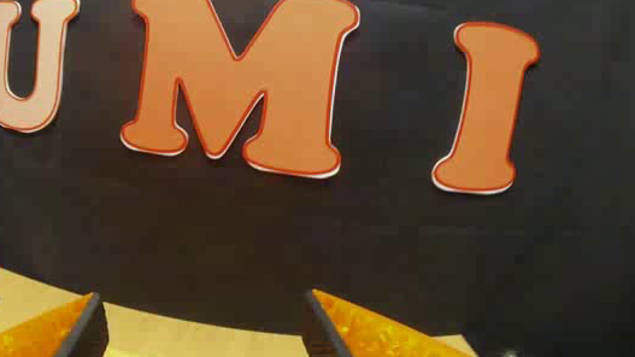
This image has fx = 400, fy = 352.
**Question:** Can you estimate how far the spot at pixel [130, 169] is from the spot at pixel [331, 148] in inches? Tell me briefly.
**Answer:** About 12.6 inches.

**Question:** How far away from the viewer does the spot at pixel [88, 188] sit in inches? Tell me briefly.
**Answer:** Its depth is about 23.0 inches.

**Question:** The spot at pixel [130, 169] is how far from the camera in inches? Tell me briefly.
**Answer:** Close to 22.6 inches.

